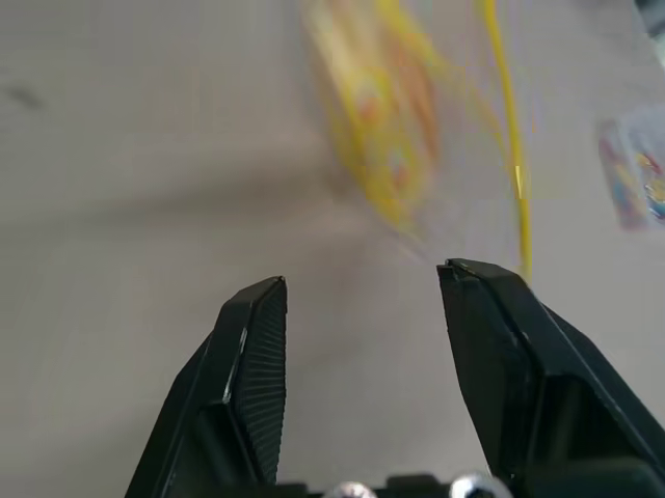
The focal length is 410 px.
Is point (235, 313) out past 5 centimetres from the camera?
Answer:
yes
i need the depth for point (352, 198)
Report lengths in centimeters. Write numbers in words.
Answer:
nineteen centimetres
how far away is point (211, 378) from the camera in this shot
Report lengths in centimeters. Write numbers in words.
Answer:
six centimetres
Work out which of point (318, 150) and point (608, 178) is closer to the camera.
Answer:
point (318, 150)
